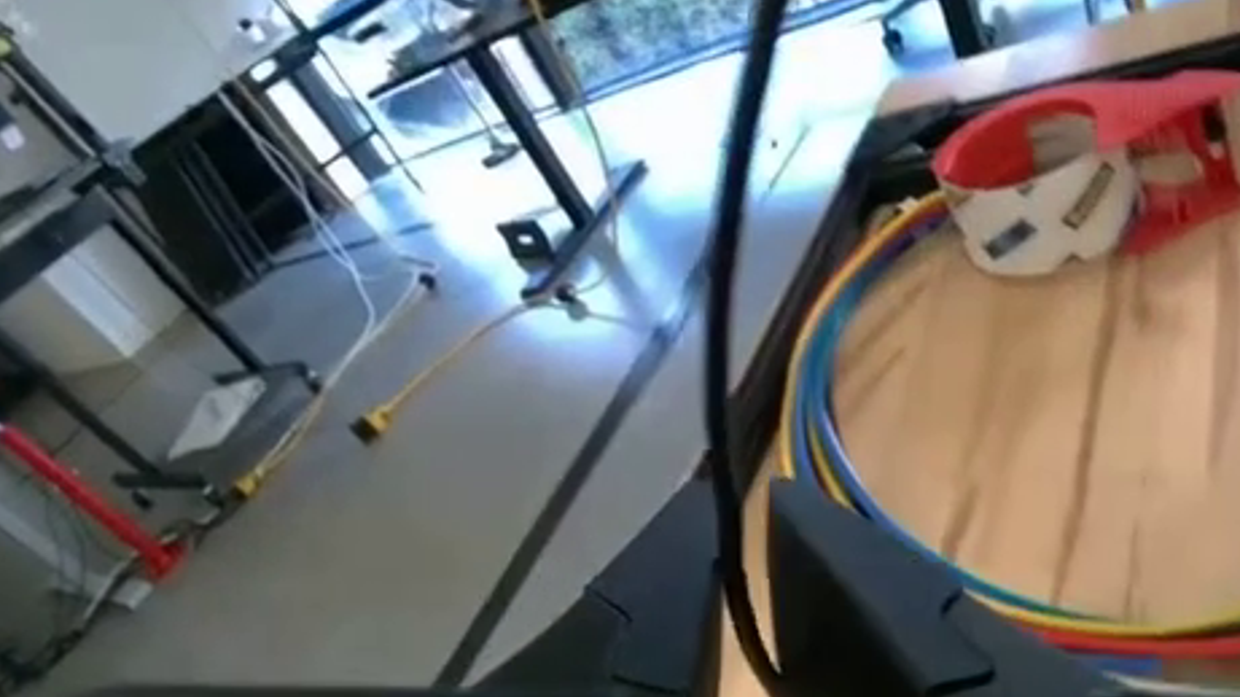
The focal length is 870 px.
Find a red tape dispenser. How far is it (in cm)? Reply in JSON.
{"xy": [1098, 168], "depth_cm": 38.1}
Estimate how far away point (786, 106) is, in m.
2.916
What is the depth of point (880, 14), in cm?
300.3
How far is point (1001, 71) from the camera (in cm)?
58.7
